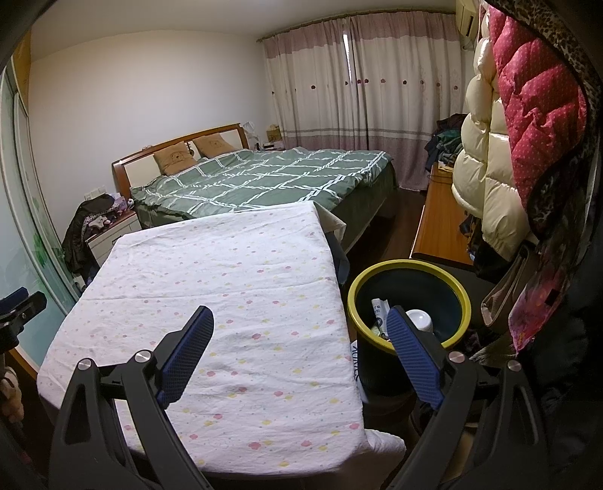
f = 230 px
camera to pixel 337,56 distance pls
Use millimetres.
about 2356 mm
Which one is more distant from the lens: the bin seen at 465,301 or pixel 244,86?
pixel 244,86
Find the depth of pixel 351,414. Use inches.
about 7.4 in
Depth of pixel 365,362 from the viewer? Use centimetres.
about 41.0 cm
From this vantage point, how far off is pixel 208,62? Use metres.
about 2.279 m
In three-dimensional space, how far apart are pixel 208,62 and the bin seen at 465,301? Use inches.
about 143.5 in
